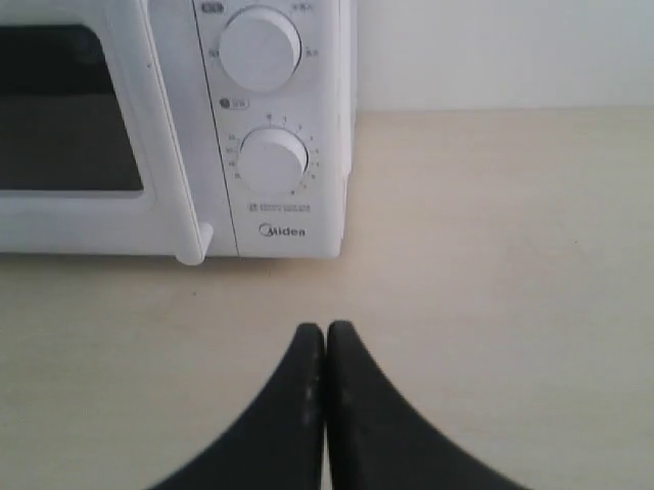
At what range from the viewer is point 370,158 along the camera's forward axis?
1.840ft

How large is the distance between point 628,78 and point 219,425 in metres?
0.614

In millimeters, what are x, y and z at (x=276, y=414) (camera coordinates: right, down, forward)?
(-7, 30, 78)

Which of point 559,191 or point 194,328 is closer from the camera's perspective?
point 194,328

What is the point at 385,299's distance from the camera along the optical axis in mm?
375

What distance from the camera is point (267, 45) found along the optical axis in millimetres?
281

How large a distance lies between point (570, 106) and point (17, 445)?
0.667 m

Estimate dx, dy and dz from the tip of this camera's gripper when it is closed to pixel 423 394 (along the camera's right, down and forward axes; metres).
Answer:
(0.060, 0.072, 0.186)

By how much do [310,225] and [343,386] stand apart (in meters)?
0.285

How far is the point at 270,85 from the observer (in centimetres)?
29.7

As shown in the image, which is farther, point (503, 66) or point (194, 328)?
point (503, 66)

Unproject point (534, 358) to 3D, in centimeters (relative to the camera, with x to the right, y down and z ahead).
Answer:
(13.5, 8.7, 32.5)

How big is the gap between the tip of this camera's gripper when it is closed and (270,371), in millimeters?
217

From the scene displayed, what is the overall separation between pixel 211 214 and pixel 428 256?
178mm

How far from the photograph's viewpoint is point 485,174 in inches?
20.61

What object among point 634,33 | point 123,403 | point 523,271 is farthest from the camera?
point 634,33

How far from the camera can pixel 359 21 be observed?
603mm

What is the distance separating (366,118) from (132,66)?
1.341ft

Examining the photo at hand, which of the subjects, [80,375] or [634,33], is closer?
[80,375]

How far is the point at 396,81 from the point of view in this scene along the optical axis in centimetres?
64.4

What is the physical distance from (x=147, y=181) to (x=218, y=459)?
0.297m

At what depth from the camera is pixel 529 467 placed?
267mm

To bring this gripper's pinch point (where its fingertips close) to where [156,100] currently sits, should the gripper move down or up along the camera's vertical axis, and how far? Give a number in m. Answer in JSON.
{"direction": "up", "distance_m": 0.102}

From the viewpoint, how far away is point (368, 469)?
63 mm

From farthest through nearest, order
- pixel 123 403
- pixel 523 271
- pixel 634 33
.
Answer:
pixel 634 33 → pixel 523 271 → pixel 123 403

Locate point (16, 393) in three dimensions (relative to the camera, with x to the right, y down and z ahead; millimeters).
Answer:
(-193, 107, 318)

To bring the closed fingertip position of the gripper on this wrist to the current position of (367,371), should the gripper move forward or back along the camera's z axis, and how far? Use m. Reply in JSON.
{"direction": "back", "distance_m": 0.027}
